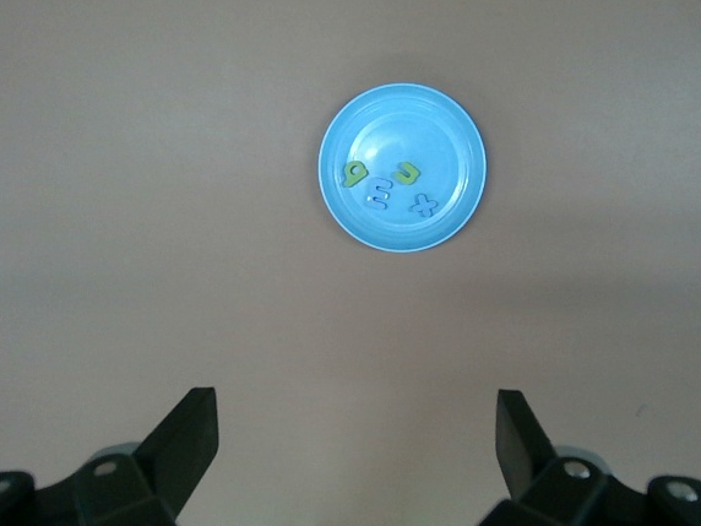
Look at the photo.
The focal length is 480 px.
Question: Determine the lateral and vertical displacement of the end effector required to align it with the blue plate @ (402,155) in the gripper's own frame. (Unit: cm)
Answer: 2.9 centimeters to the right, then 12.5 centimeters up.

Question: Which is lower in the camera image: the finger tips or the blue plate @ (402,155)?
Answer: The finger tips.

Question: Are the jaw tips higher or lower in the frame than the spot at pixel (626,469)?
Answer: Higher.

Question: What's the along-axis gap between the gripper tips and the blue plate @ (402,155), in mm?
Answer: Around 430 millimeters.

